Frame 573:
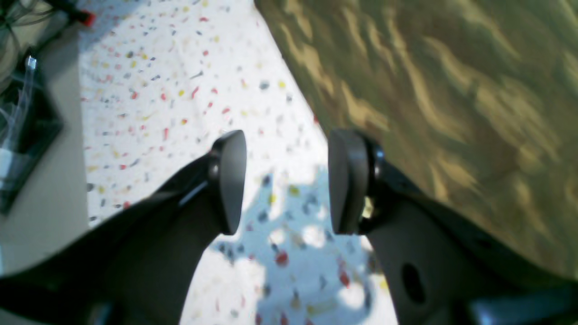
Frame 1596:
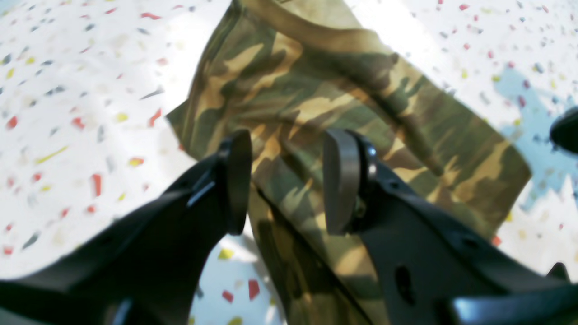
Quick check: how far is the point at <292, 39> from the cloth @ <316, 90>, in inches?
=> 2.1 in
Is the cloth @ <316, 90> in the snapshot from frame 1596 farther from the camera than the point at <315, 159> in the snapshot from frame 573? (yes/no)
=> no
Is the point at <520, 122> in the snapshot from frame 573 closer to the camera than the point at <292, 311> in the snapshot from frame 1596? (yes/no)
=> no
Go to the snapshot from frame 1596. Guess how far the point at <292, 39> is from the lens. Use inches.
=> 8.6 in
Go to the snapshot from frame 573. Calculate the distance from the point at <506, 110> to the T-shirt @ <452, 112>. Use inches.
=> 1.5 in
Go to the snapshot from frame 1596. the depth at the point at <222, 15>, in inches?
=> 9.0 in
